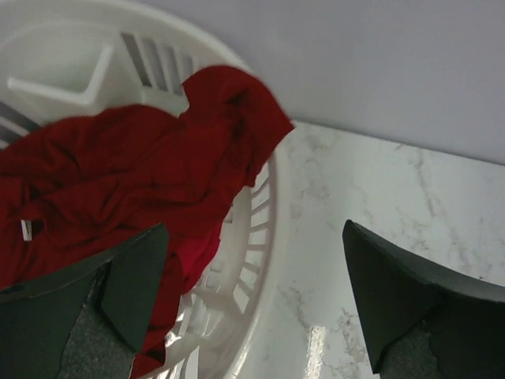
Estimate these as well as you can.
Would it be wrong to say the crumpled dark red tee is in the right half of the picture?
Yes
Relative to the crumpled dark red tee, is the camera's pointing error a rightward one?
Yes
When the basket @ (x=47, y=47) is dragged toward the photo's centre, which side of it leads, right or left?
Right
